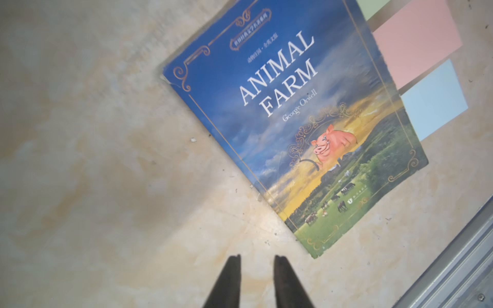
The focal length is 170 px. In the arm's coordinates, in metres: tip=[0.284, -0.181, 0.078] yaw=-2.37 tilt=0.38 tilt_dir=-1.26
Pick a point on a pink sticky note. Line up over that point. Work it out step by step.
Pink sticky note: at (418, 36)
Spot straight below the gripper: (236, 206)
Gap right in the picture ~ 0.171 m
Gap up in the picture ~ 0.145 m
Picture right, in the arm's axes = (cos(yaw), sin(yaw)) = (cos(-2.37), sin(-2.37)) = (-0.717, -0.697)
Picture up, in the arm's axes = (-sin(yaw), cos(yaw)) = (0.697, -0.717)
Move = gap right * picture right + gap up * picture up = 0.171 * (-0.717, -0.697) + 0.145 * (0.697, -0.717) = (-0.022, -0.223) m
New position = tip + move = (0.284, -0.181) + (-0.022, -0.223) = (0.262, -0.404) m
Distance to move = sqrt((-0.022)**2 + (-0.223)**2) = 0.224 m
Already lined up (within 0.02 m)? 0.224 >= 0.02, so no
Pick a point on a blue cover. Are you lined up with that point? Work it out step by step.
Blue cover: at (281, 78)
Spot straight below the gripper: (236, 206)
Gap right in the picture ~ 0.035 m
Gap up in the picture ~ 0.102 m
Picture right, in the arm's axes = (cos(yaw), sin(yaw)) = (cos(-2.37), sin(-2.37)) = (-0.717, -0.697)
Picture up, in the arm's axes = (-sin(yaw), cos(yaw)) = (0.697, -0.717)
Move = gap right * picture right + gap up * picture up = 0.035 * (-0.717, -0.697) + 0.102 * (0.697, -0.717) = (0.046, -0.098) m
New position = tip + move = (0.284, -0.181) + (0.046, -0.098) = (0.330, -0.279) m
Distance to move = sqrt(0.046**2 + (-0.098)**2) = 0.108 m
Lined up (within 0.02 m)? 0.108 >= 0.02, so no
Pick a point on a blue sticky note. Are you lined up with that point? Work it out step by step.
Blue sticky note: at (434, 100)
Spot straight below the gripper: (236, 206)
Gap right in the picture ~ 0.200 m
Gap up in the picture ~ 0.093 m
Picture right, in the arm's axes = (cos(yaw), sin(yaw)) = (cos(-2.37), sin(-2.37)) = (-0.717, -0.697)
Picture up, in the arm's axes = (-sin(yaw), cos(yaw)) = (0.697, -0.717)
Move = gap right * picture right + gap up * picture up = 0.200 * (-0.717, -0.697) + 0.093 * (0.697, -0.717) = (-0.079, -0.206) m
New position = tip + move = (0.284, -0.181) + (-0.079, -0.206) = (0.205, -0.387) m
Distance to move = sqrt((-0.079)**2 + (-0.206)**2) = 0.221 m
Lined up (within 0.02 m)? 0.221 >= 0.02, so no
